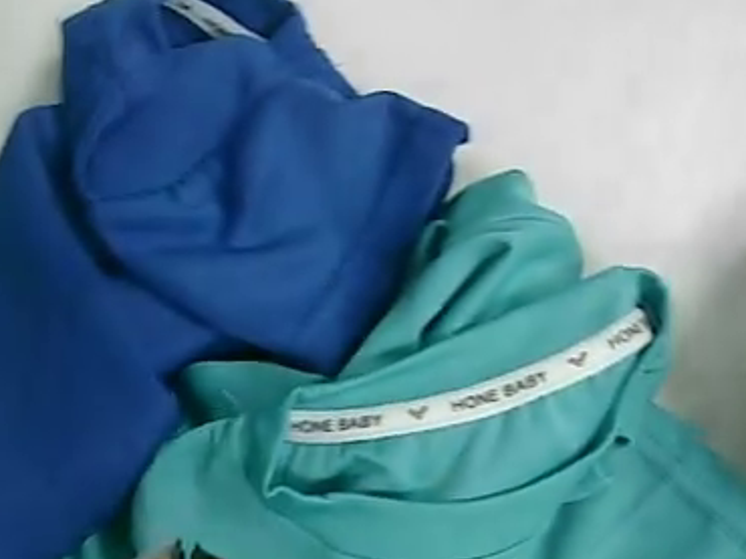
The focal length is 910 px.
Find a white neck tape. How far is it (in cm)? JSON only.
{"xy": [480, 402], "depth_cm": 26.3}
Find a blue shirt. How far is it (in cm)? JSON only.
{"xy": [210, 202], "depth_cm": 31.3}
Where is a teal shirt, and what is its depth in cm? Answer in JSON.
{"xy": [484, 503], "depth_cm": 26.2}
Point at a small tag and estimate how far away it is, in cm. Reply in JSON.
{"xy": [220, 25], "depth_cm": 33.3}
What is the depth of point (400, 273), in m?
0.302
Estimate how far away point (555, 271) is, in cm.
27.7
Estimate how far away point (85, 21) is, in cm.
32.5
